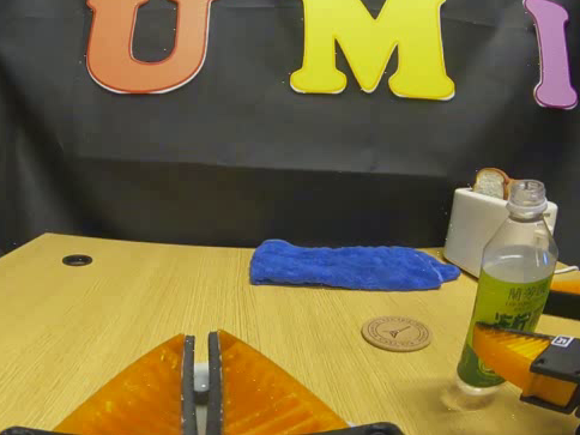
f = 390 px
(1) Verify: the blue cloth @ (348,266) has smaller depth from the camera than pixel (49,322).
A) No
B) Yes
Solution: A) No
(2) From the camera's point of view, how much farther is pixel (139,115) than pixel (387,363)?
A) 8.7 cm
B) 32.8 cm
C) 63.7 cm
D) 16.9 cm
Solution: B) 32.8 cm
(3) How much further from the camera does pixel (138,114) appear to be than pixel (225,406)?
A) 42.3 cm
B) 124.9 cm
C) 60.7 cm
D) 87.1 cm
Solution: C) 60.7 cm
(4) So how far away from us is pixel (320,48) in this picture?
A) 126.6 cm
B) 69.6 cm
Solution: B) 69.6 cm
